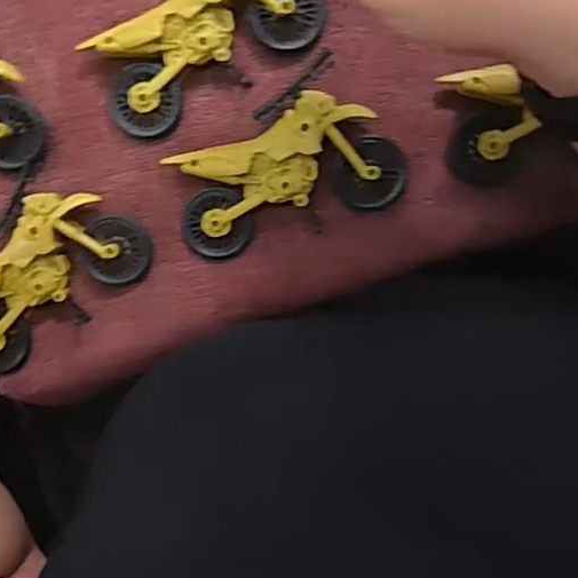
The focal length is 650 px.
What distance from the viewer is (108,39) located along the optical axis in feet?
1.07

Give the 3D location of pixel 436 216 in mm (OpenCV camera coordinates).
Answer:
(77, -38, 346)

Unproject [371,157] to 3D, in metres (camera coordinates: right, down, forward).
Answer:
(0.042, -0.068, 0.340)

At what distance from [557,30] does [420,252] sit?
0.567 ft

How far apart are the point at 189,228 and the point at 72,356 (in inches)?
3.77

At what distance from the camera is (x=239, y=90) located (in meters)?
0.34

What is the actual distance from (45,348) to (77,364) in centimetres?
2.0

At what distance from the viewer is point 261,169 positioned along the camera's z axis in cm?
33.4

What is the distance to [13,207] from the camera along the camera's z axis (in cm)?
33.7

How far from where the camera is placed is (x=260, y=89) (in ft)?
1.14

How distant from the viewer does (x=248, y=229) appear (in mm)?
347

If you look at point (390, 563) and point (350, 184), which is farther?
point (390, 563)

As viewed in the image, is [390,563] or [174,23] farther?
[390,563]

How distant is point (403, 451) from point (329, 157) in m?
0.20

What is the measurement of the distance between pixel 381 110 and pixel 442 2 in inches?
6.21

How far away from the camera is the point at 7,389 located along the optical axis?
354 mm

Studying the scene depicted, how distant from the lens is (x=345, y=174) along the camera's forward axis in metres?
0.34

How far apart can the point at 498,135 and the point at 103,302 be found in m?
0.23

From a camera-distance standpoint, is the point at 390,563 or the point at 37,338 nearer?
the point at 37,338

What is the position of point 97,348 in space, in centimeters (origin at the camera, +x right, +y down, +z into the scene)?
(-10.5, 3.3, 35.1)

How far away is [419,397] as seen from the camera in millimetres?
421
